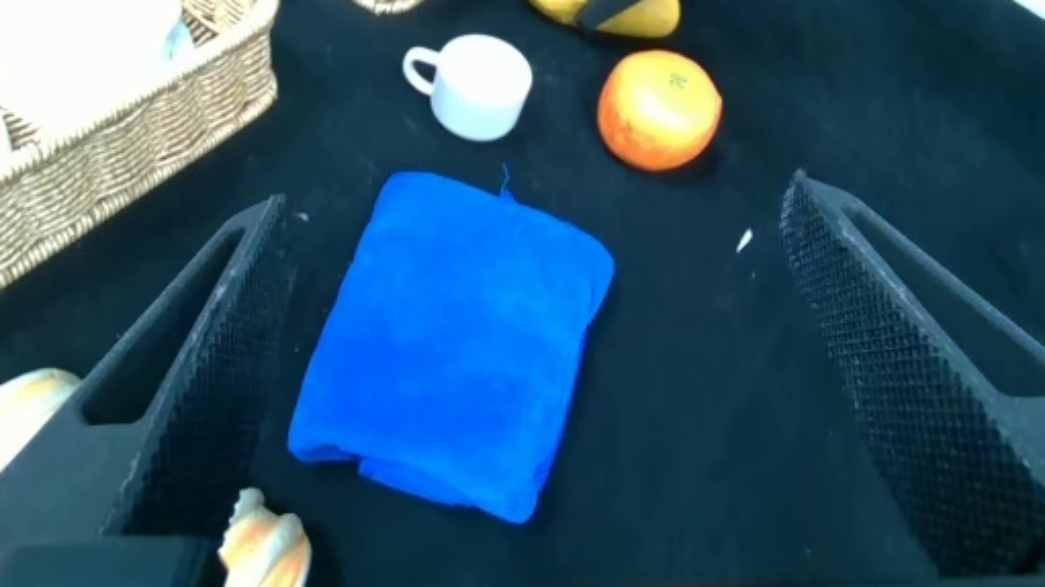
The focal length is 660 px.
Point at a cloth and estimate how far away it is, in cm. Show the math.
Position in the image: (455, 346)
Endpoints: (337, 293), (578, 372)
Apparent size = √((578 - 337)² + (372 - 293)²) = 254 px
Real size ≈ 11.8 cm
Distance = focal length × real size / apparent size = 660 × 11.8 / 254 = 30.7 cm
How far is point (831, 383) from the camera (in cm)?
36.8
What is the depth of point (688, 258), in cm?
39.2
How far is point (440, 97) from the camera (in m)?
0.387
